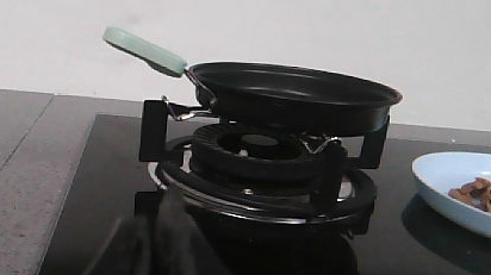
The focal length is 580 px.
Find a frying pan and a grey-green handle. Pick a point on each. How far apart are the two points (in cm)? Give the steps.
Frying pan: pixel (284, 110), depth ≈ 39.2 cm
Grey-green handle: pixel (159, 57), depth ≈ 40.4 cm
Difference in the image plane ≈ 9.2 cm
Depth difference = 40.4 - 39.2 = 1.2 cm
Total distance = √(difference in the image plane² + depth difference²) = √(9.2² + 1.2²) = 9.3 cm
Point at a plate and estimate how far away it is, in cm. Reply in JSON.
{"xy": [440, 170], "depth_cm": 51.1}
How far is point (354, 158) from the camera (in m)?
0.52
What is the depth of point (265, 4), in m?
0.71
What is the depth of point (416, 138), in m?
0.69
